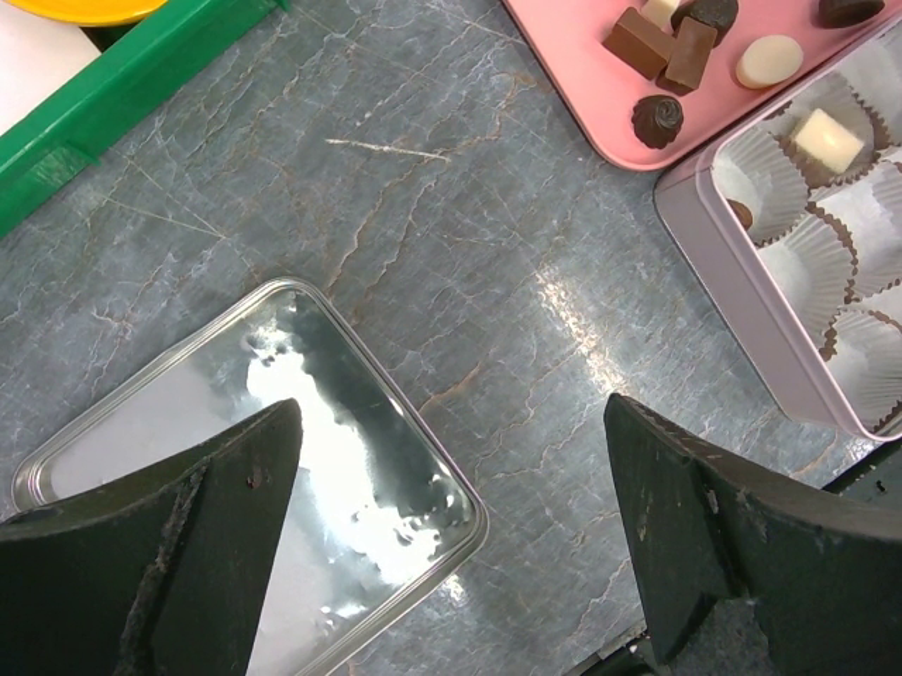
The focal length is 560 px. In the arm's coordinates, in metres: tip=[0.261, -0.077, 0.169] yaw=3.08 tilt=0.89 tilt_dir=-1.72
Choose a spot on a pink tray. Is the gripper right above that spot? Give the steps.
Pink tray: pixel (565, 31)
Going straight down, the gripper lands at: (427, 375)
Gap right in the picture: about 0.079 m
Gap up in the picture: about 0.193 m
Picture right, in the arm's axes = (cos(yaw), sin(yaw)) = (cos(3.08), sin(3.08)) = (-0.998, 0.062)
Picture up, in the arm's axes = (-sin(yaw), cos(yaw)) = (-0.062, -0.998)
Move = gap right * picture right + gap up * picture up = 0.079 * (-0.998, 0.062) + 0.193 * (-0.062, -0.998) = (-0.091, -0.188) m
Target = tip + move = (0.261, -0.077) + (-0.091, -0.188) = (0.170, -0.265) m
Distance to move = sqrt((-0.091)^2 + (-0.188)^2) = 0.209 m
Lined up (within 0.02 m)? 0.209 >= 0.02, so no
